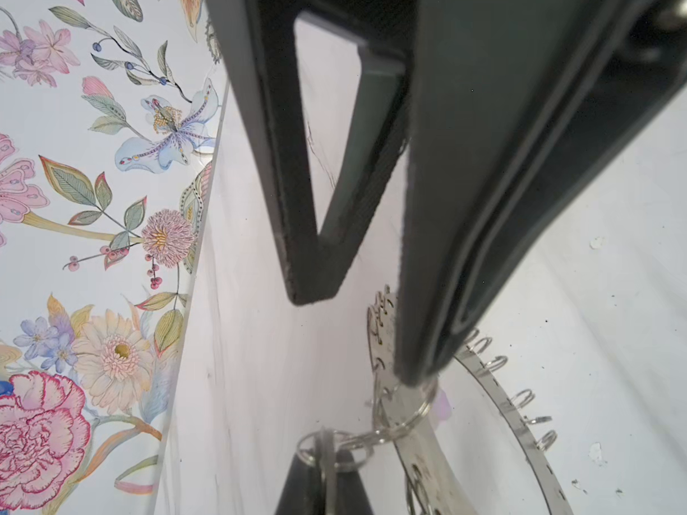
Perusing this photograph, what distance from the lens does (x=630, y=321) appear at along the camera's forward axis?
272 mm

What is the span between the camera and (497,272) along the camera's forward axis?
73 millimetres

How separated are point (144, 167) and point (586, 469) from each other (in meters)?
0.653

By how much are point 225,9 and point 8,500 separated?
0.631 metres

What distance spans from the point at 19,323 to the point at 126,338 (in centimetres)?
13.5

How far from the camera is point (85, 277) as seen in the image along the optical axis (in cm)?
52.4

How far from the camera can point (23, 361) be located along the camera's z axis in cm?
46.2

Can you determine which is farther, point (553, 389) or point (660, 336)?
point (553, 389)

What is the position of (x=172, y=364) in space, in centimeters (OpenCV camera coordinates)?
(-28.6, 16.7, 61.3)

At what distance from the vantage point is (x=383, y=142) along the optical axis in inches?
3.85

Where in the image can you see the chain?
[373,435]

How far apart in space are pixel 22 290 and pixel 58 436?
190 millimetres

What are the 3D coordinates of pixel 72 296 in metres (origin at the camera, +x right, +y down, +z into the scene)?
(-0.382, 0.052, 0.510)

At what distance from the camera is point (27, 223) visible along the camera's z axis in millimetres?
473

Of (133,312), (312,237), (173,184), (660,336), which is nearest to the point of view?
(312,237)

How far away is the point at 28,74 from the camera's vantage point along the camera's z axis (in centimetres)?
48.0

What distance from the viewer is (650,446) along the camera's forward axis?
0.252 m

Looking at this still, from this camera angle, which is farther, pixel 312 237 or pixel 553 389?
pixel 553 389
